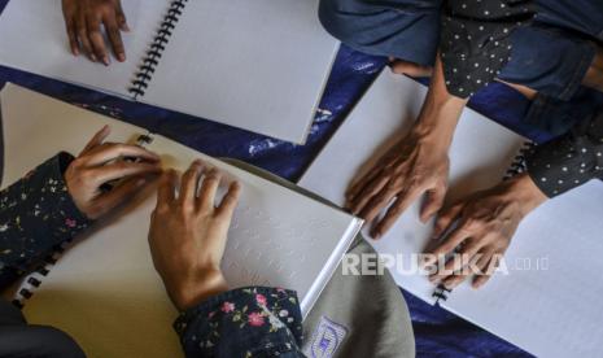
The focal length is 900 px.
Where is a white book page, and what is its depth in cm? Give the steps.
Pixel: (378, 135)
Opposite edges: (318, 156), (505, 169)
Size in the image = sqrt((505 - 318)^2 + (169 - 156)^2) = 187 px
Actual size: about 26.2 cm
Depth = focal length * actual size / size in the image = 900 * 26.2 / 187 = 126.1 cm
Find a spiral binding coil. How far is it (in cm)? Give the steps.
Pixel: (508, 175)
Opposite edges: (436, 302), (532, 142)
Size in the image = sqrt((532 - 436)^2 + (302 - 142)^2) = 187 px
Actual size: about 25.8 cm
Depth = focal length * actual size / size in the image = 900 * 25.8 / 187 = 124.2 cm
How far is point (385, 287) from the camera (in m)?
1.104
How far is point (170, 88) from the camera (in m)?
1.298
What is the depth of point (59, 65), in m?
1.311
